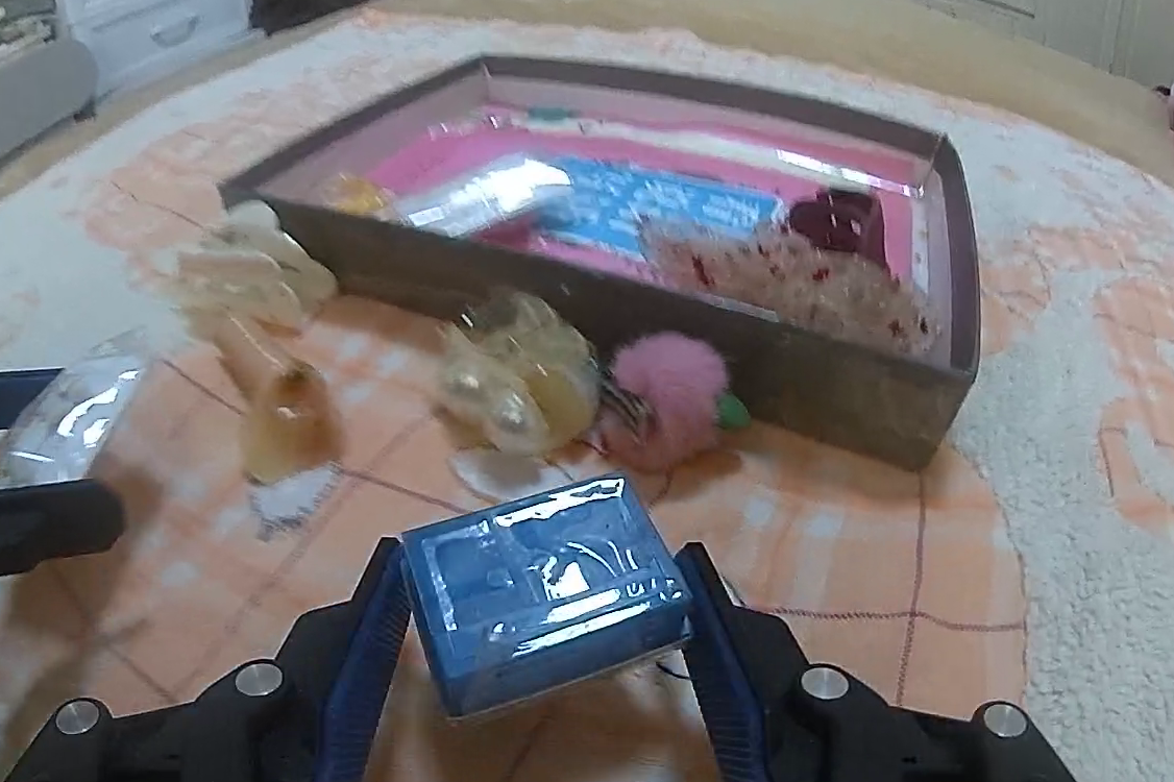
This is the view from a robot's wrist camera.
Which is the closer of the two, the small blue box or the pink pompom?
The small blue box

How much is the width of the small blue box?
41 millimetres

